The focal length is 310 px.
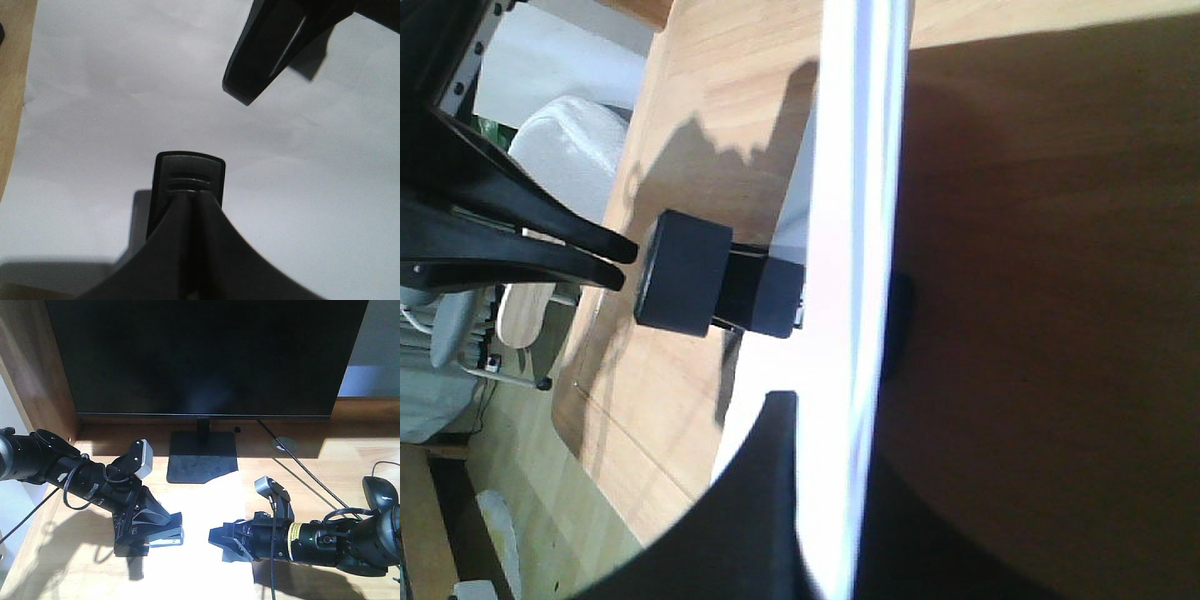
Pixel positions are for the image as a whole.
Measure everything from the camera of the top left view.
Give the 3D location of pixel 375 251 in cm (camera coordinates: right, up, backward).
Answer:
(13.0, -8.0, -22.1)

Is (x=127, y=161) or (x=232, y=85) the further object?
(x=127, y=161)

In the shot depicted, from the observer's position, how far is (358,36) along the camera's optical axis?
0.297 meters

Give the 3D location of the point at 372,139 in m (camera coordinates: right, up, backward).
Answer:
(0.153, -0.001, -0.262)

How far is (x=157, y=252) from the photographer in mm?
77

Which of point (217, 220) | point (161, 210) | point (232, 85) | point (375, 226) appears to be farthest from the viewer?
point (375, 226)

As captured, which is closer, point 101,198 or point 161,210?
point 161,210

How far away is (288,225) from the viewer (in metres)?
0.220

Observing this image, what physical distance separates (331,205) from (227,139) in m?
0.091

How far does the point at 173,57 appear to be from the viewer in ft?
0.883

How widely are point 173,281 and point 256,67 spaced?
0.130m

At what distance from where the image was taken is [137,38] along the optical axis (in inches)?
10.74

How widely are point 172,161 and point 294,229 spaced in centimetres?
13.2

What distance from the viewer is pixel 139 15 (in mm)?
285

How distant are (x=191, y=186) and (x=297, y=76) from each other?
0.625 ft

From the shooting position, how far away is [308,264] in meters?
0.210

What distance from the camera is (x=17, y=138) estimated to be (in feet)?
0.721
